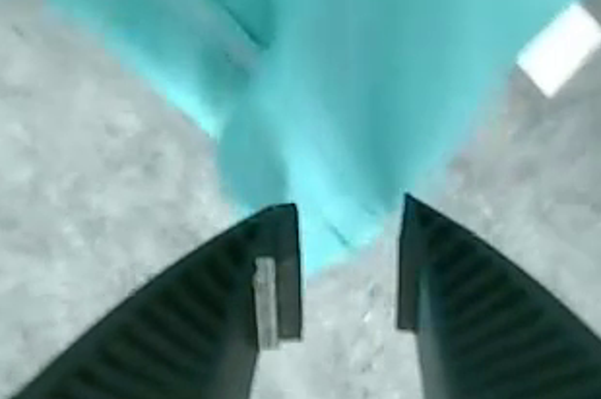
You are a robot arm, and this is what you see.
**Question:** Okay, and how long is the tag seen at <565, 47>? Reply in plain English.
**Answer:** around 1.6 cm

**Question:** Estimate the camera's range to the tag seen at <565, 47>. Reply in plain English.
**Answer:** Approximately 15.9 cm.

